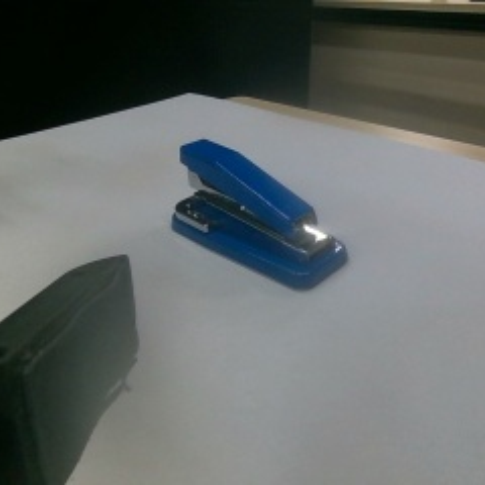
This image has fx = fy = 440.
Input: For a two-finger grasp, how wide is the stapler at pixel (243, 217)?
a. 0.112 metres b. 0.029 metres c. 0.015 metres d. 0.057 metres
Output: d.
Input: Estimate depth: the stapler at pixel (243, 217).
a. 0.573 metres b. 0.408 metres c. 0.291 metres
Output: c.
